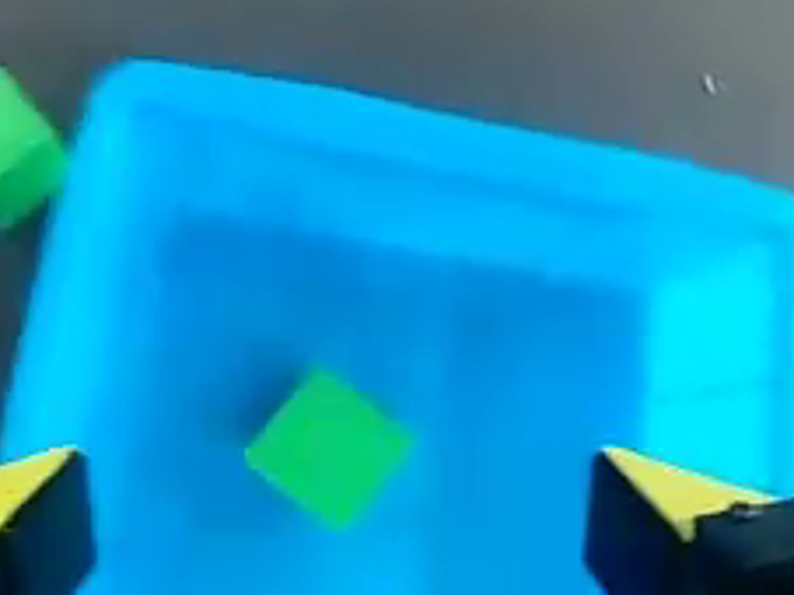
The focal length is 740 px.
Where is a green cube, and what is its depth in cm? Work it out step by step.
Location: (330, 449)
Edge pixels: (281, 411), (380, 490)
Span in the image = sqrt((380 - 281)**2 + (490 - 411)**2) = 127 px
True span ~ 2.9 cm
Distance from the camera = focal length * true span / span in the image = 740 * 2.9 / 127 = 16.9 cm
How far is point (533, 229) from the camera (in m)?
0.181
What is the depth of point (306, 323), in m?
0.201
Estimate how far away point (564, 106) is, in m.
0.238
